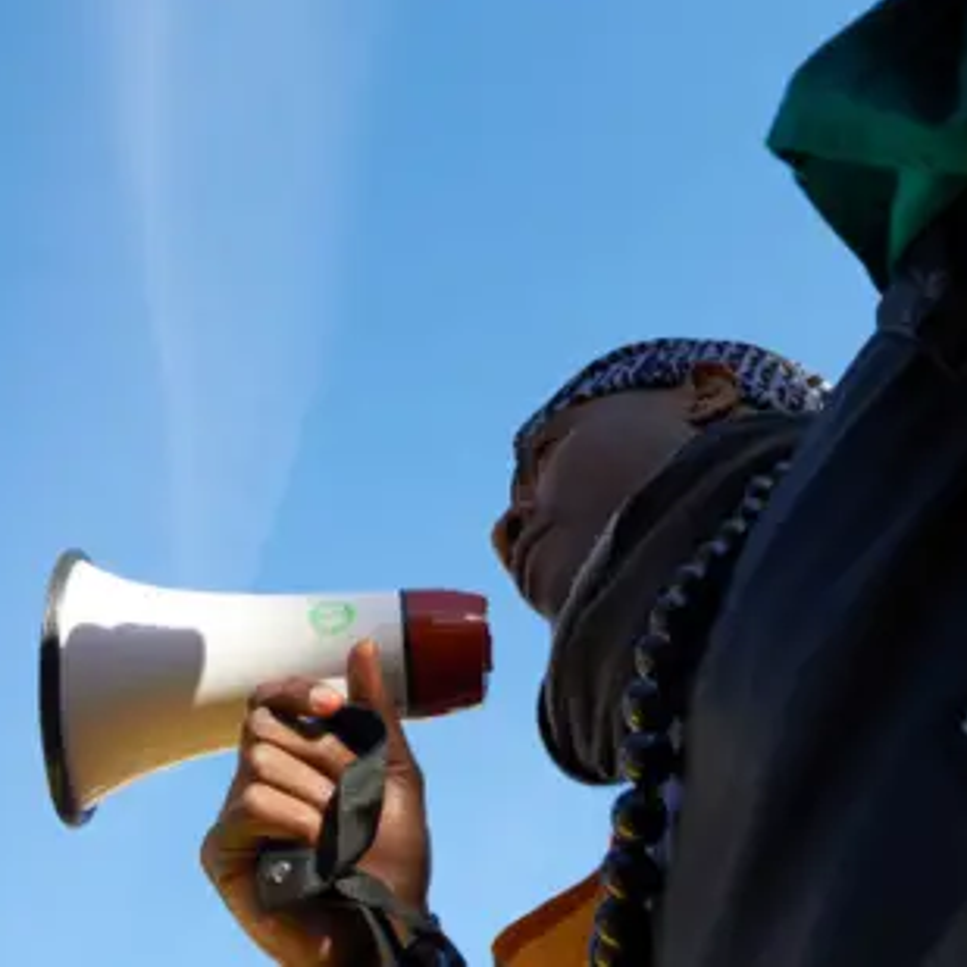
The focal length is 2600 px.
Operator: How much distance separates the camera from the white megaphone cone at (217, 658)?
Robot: ~72.0 inches
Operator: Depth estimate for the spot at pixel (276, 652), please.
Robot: ~72.0 inches
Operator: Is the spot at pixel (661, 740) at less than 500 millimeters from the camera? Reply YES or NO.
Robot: NO
